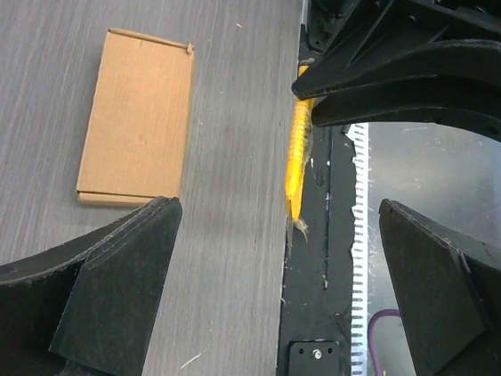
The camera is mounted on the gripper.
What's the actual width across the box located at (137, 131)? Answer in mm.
93

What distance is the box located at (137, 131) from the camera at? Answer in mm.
353

